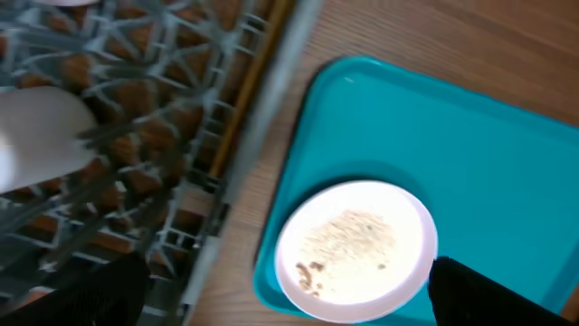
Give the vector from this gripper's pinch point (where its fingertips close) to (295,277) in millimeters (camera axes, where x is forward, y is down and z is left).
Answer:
(252, 100, -7)

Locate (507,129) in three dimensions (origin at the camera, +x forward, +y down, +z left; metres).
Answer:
(0.323, -0.038, -0.241)

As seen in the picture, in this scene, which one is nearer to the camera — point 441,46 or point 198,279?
point 198,279

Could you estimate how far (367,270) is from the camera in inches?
13.85

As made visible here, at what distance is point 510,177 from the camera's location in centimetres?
34.1

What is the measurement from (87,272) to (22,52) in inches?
8.44

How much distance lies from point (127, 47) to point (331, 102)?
194 millimetres

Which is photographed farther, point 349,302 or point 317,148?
point 349,302

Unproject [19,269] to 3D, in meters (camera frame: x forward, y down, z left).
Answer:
(0.268, 0.097, 0.250)

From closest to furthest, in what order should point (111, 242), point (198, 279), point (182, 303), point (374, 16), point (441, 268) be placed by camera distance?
point (441, 268)
point (198, 279)
point (182, 303)
point (374, 16)
point (111, 242)

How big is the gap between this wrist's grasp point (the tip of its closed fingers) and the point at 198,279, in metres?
0.160

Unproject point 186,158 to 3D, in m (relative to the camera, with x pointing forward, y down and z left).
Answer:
(0.289, -0.005, 0.102)

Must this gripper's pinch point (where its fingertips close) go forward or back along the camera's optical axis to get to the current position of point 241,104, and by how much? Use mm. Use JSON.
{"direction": "forward", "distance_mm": 168}

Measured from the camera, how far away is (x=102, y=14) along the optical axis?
24.4cm

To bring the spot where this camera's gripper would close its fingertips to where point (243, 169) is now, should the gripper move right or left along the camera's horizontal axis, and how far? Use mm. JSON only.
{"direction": "left", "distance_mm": 31}

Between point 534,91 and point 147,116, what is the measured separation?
0.401 metres

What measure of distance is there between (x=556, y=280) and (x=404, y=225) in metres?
0.248

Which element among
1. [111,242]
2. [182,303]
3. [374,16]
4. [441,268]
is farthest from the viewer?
[111,242]

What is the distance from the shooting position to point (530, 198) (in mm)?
353

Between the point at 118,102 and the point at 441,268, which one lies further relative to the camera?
the point at 118,102

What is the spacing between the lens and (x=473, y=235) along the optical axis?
36.1 centimetres

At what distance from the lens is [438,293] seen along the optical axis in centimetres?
9.0

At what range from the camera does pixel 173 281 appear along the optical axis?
31.8cm

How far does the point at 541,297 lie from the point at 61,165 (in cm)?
57.9

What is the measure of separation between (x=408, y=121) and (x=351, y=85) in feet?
0.242

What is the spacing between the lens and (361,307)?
1.193ft

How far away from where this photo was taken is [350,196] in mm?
316
